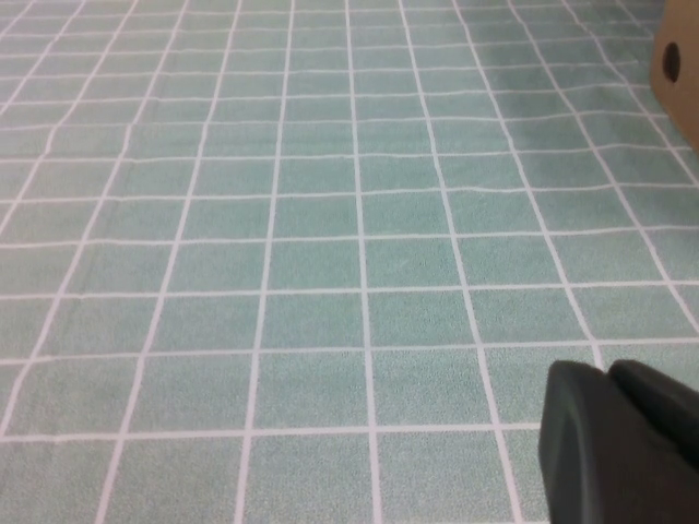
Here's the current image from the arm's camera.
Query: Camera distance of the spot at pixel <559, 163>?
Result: 382 mm
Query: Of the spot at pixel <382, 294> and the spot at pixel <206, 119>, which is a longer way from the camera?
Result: The spot at pixel <206, 119>
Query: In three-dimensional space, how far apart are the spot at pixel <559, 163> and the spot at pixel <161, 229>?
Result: 227 mm
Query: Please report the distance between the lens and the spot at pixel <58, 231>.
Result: 350 mm
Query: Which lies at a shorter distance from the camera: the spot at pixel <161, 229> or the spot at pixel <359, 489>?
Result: The spot at pixel <359, 489>
